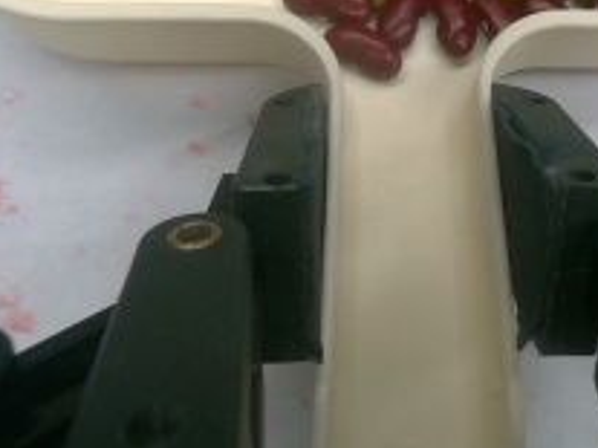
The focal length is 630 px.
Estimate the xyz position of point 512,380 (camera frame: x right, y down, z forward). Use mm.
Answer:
(32, 23, 92)

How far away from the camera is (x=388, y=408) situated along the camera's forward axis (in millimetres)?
95

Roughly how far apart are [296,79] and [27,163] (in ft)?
0.18

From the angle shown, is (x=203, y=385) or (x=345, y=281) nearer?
(x=203, y=385)

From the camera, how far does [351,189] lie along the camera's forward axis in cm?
10.5

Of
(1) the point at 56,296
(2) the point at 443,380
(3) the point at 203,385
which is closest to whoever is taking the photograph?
(3) the point at 203,385

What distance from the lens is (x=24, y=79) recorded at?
131 mm

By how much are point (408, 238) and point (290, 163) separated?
0.106 feet

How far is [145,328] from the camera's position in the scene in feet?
0.19

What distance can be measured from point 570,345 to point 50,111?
0.10m

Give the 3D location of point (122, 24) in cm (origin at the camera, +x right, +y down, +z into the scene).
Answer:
(-2.7, -3.1, 10.0)

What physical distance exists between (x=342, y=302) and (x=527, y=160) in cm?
3.8

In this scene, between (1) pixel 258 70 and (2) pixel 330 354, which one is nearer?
(2) pixel 330 354

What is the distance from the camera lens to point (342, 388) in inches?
3.78

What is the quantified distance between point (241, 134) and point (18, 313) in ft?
0.17

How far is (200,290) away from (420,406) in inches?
1.84

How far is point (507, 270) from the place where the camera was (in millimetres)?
91

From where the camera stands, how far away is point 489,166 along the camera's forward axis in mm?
93

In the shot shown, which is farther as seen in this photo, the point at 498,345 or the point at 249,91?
the point at 249,91

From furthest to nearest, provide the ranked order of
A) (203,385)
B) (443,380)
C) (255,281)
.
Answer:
(443,380) > (255,281) > (203,385)

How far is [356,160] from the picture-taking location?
10.6 cm

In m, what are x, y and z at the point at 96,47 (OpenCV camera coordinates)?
(-0.034, -0.030, 0.110)

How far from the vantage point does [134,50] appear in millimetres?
111
